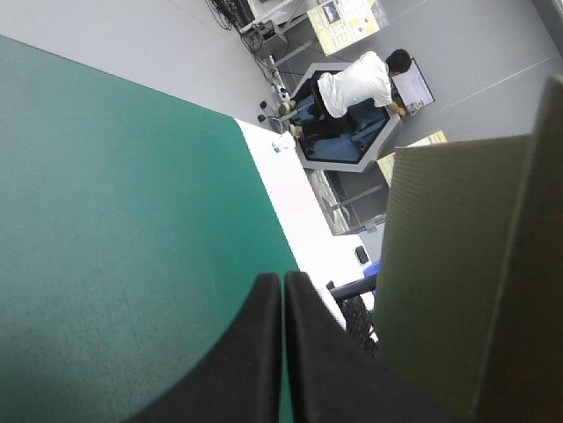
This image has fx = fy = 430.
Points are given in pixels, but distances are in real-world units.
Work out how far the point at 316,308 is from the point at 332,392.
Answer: 3.0 cm
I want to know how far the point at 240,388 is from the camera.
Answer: 6.7 cm
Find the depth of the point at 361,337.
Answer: 109.6 cm
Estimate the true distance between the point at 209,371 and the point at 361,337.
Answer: 110.1 cm
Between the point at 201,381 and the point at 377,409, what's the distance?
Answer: 2.8 cm
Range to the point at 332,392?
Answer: 6.5 cm
